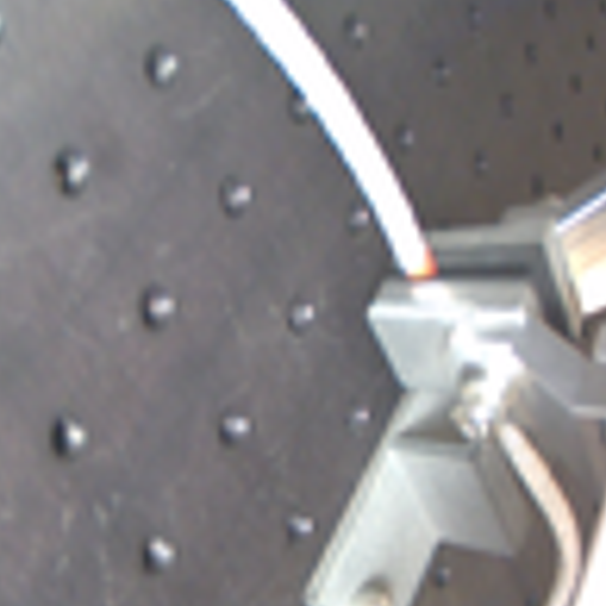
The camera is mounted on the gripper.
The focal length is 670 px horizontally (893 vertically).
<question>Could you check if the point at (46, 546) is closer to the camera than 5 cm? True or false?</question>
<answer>False</answer>
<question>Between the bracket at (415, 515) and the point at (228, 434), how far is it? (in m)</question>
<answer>0.05 m</answer>
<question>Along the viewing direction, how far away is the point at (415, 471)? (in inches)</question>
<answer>6 in</answer>
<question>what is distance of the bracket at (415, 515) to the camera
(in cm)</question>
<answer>16 cm</answer>
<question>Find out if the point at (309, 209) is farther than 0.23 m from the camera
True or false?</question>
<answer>False</answer>
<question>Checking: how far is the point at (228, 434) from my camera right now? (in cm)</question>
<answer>13 cm</answer>
